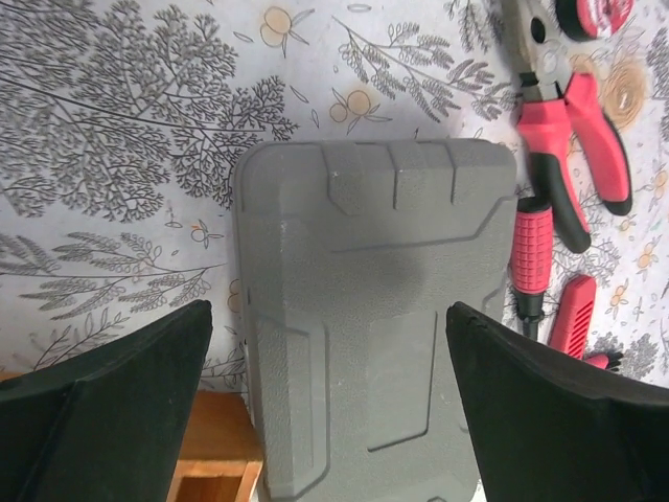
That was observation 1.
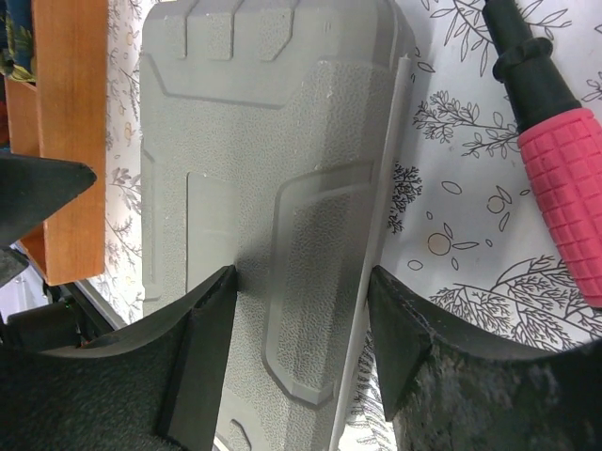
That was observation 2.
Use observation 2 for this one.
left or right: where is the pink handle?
right
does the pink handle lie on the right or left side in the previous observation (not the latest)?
right
